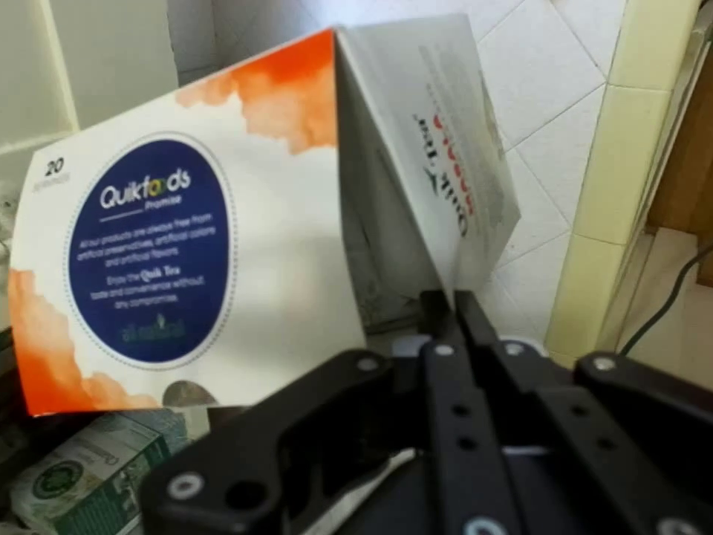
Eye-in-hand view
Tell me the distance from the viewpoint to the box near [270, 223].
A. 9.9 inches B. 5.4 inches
B
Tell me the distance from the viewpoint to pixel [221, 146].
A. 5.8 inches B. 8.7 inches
A
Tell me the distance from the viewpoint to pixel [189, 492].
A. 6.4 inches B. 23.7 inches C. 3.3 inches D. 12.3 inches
C
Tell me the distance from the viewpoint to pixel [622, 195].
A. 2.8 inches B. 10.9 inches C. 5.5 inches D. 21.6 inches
D
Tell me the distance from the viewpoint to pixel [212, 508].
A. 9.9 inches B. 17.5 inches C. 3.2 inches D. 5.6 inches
C
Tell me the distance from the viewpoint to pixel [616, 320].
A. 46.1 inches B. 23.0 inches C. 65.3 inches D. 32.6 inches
D
